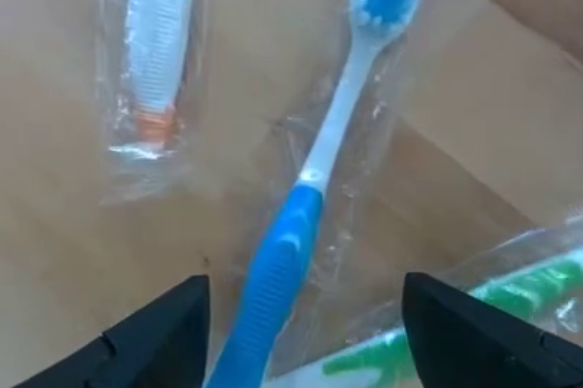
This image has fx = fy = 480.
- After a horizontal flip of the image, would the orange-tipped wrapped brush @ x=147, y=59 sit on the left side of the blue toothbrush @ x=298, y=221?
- no
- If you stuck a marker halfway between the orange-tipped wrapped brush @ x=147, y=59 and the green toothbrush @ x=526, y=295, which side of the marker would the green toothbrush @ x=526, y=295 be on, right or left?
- right
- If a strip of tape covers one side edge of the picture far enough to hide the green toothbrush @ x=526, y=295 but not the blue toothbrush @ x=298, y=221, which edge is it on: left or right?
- right
